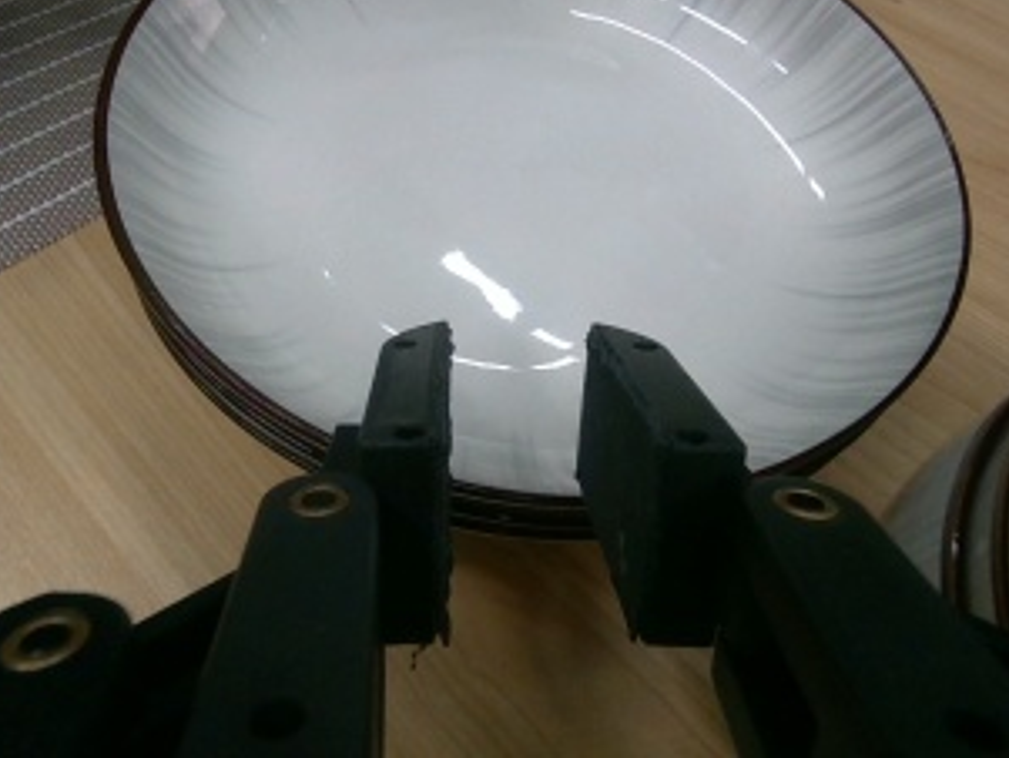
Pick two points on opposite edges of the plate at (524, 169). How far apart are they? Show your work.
True span ~ 16.7 cm
Edges: (119, 246), (967, 246)
Span in pixels = 967 - 119 = 848 px
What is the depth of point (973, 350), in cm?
19.1
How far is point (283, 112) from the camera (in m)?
0.188
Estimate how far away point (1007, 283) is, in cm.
20.5
